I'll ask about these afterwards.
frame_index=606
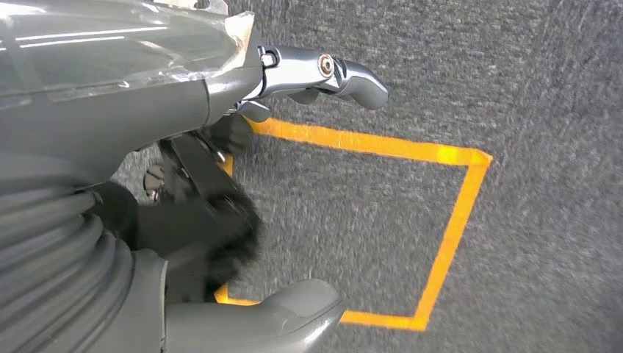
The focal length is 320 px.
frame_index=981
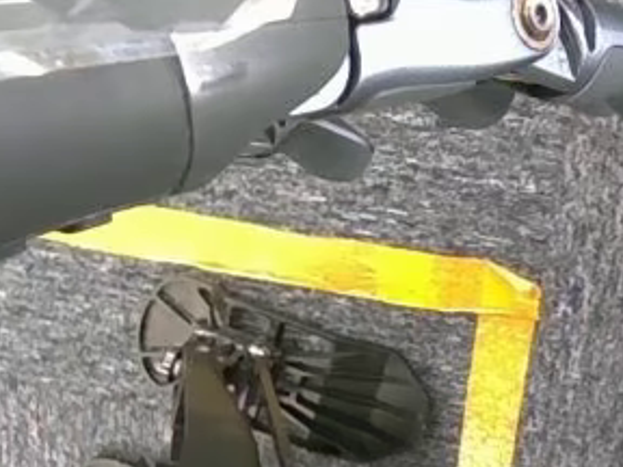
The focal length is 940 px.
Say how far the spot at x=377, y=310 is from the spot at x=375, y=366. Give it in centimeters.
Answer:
1.3 cm
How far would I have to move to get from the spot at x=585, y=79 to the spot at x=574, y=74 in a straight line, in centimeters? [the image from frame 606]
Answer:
0.7 cm
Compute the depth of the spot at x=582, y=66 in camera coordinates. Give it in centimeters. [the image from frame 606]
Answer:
18.6 cm
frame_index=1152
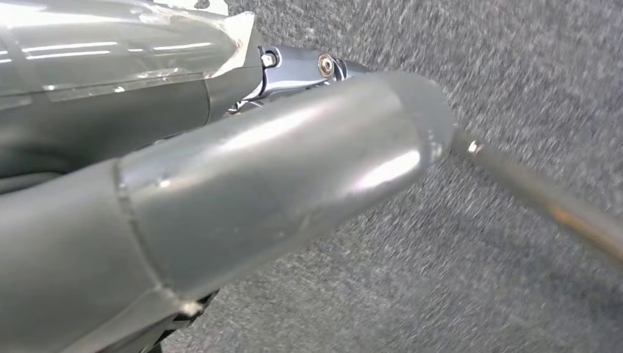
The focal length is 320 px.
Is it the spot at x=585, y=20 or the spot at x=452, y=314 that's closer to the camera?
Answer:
the spot at x=585, y=20
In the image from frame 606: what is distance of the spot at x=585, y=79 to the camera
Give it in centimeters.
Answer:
18.9 cm
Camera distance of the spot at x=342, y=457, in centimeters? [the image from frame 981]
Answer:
22.0 cm
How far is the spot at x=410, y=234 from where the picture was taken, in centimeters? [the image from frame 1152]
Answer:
20.1 cm
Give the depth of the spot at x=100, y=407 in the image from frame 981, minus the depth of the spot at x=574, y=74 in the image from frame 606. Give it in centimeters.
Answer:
5.6 cm
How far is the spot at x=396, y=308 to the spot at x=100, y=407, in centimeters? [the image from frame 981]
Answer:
8.2 cm
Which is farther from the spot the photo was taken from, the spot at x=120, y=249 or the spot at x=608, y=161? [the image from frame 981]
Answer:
the spot at x=120, y=249
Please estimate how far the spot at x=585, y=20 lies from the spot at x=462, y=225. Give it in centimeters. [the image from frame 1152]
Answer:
11.6 cm
